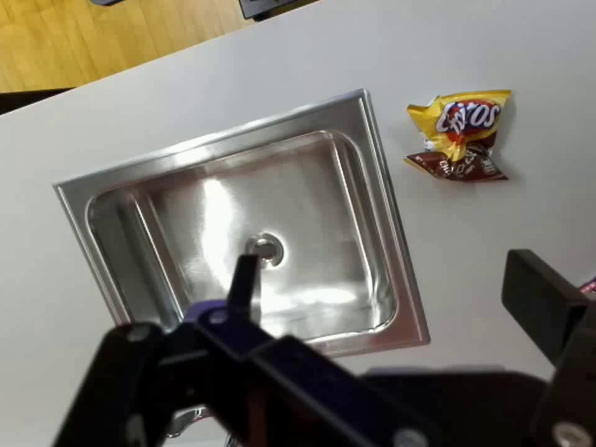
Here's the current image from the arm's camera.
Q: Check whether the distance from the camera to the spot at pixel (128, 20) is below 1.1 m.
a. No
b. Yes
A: a.
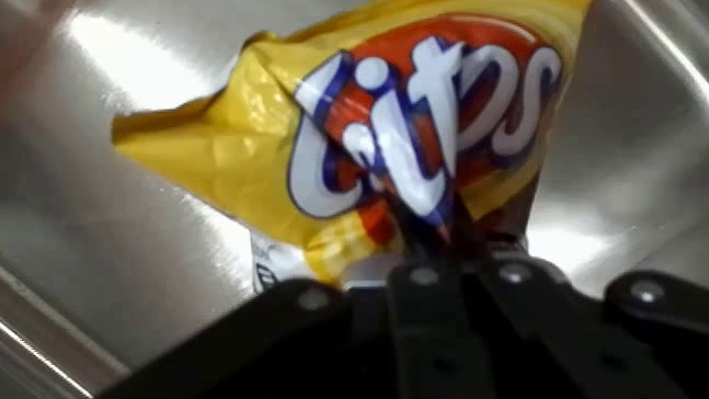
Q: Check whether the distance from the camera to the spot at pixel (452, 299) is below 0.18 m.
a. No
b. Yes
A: b.
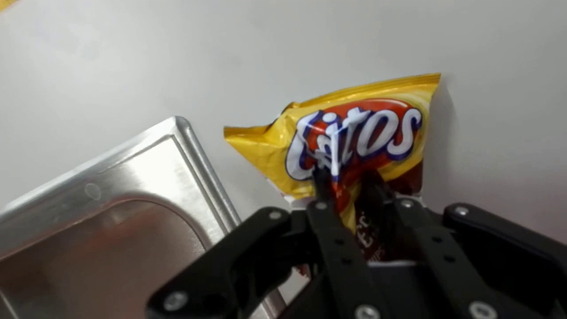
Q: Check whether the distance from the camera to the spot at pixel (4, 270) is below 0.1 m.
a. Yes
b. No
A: b.
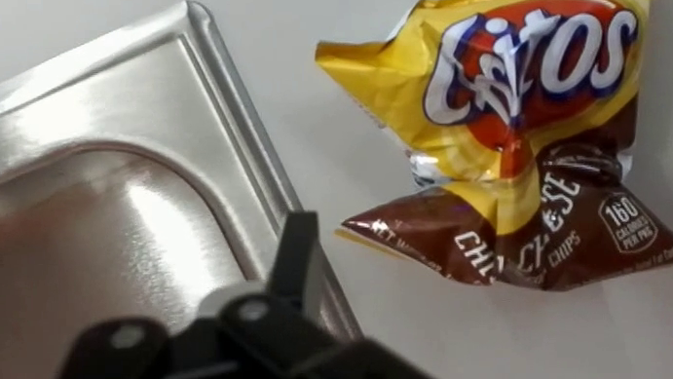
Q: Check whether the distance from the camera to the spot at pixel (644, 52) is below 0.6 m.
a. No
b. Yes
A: b.
